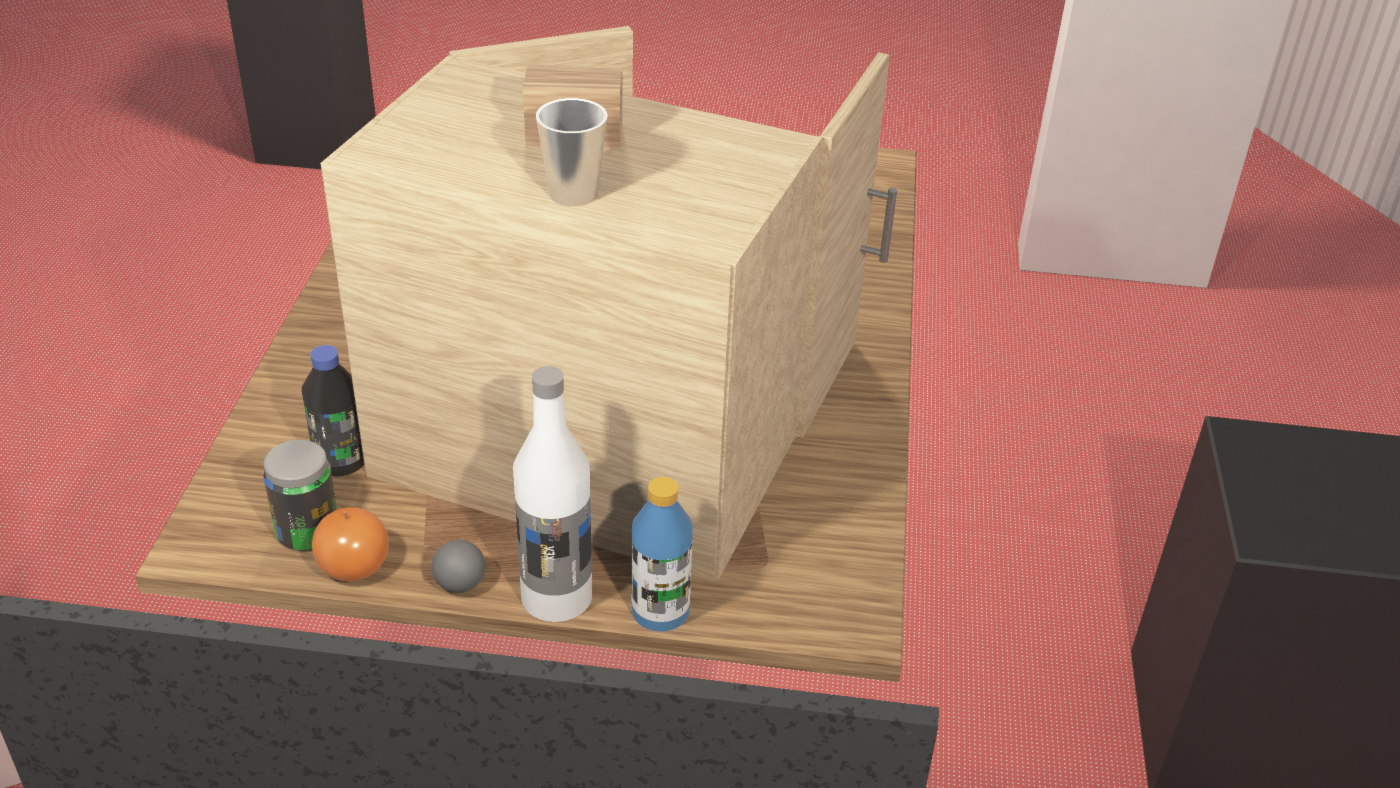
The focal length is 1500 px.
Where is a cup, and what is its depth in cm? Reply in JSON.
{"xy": [572, 149], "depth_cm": 139.7}
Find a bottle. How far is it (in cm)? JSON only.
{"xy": [332, 411], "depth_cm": 168.9}
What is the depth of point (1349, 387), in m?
3.278
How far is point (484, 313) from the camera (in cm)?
152.5
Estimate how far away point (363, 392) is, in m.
1.665
